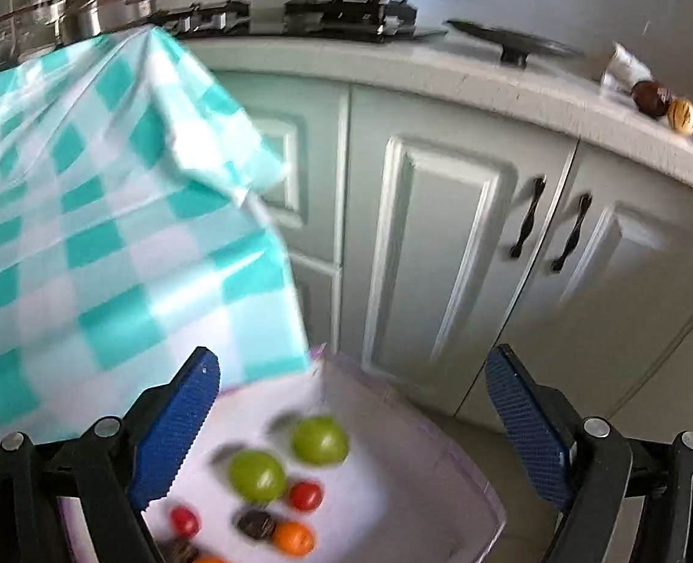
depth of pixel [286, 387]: 415 mm
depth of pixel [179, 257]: 292 mm
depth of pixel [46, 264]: 278 mm
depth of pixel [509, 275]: 497 mm
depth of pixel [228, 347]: 306 mm
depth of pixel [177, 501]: 373 mm
